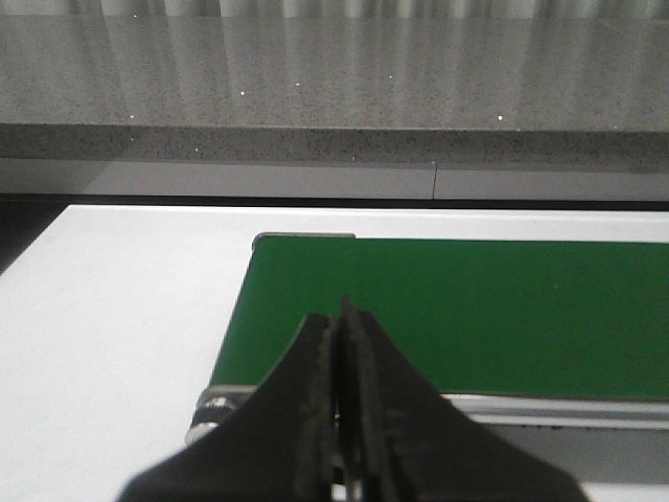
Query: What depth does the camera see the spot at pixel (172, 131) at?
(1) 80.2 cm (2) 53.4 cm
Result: 2
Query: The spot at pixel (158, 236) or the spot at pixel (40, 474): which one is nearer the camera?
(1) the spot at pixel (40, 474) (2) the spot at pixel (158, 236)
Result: 1
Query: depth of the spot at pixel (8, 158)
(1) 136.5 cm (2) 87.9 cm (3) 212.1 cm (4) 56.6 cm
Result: 4
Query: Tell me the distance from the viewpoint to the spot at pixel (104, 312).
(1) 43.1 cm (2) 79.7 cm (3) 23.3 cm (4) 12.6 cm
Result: 1
